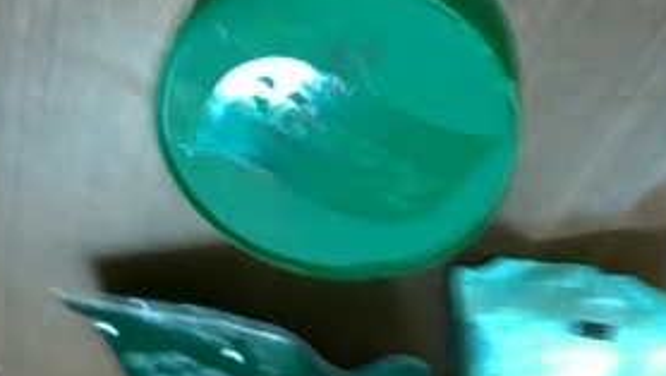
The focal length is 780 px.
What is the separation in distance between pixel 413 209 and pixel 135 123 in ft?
0.444

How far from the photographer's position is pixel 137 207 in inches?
10.69

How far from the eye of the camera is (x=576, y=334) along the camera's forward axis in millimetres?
236

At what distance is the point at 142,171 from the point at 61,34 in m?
0.051

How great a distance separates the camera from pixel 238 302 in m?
0.292

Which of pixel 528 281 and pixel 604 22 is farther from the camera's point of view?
pixel 528 281

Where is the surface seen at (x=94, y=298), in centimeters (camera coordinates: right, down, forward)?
(-8.9, 4.1, 30.2)

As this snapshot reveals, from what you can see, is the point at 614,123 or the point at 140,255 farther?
the point at 140,255

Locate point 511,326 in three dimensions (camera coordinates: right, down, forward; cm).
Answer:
(5.6, 4.3, 24.3)

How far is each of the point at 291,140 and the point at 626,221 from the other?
14.7 cm

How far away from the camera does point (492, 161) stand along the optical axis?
136 mm

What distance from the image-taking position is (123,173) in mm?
264

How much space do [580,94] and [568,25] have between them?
0.022 m

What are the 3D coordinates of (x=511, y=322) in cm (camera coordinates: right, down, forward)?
(5.6, 4.2, 24.3)

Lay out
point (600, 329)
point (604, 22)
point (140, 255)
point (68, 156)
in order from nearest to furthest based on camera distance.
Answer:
point (604, 22), point (600, 329), point (68, 156), point (140, 255)

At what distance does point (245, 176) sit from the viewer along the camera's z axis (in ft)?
0.470

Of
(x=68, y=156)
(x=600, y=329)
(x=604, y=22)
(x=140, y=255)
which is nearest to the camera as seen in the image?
(x=604, y=22)

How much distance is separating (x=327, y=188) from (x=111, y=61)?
0.405 feet

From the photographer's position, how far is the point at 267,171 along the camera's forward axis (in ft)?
0.465

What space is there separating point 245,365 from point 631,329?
4.92 inches

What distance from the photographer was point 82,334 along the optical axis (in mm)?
315

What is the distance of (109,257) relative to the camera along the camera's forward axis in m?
0.288
